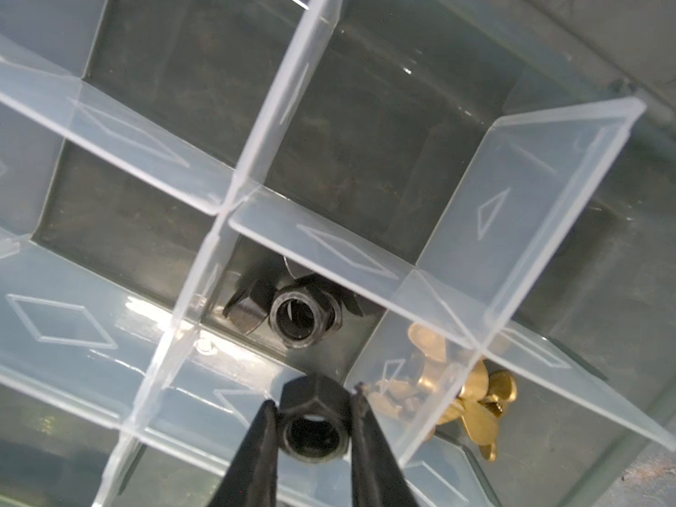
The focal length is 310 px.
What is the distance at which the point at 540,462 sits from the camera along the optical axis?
0.134 metres

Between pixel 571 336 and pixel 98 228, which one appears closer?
pixel 98 228

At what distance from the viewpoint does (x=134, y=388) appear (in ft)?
0.301

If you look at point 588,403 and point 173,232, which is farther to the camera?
point 173,232

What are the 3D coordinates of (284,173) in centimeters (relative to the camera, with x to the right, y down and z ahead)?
(-2.2, -3.0, 12.1)

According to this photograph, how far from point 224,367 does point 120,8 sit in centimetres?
12.6

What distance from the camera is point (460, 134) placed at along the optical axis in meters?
0.123

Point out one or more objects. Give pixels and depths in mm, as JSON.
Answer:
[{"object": "matching nut", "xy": [301, 315], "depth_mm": 122}]

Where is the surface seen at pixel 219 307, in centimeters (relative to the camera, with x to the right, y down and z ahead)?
(-5.2, 2.2, 13.3)

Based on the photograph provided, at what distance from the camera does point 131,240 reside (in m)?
0.122

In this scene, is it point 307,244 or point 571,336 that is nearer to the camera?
point 307,244

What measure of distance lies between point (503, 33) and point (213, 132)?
0.095 metres

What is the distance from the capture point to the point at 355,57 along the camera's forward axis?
11.2 centimetres

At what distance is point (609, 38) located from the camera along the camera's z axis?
0.397 feet

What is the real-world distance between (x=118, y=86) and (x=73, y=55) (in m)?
0.016

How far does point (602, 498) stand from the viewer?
19.4 centimetres

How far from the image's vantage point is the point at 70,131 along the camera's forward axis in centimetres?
6.0

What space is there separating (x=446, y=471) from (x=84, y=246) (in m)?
0.176
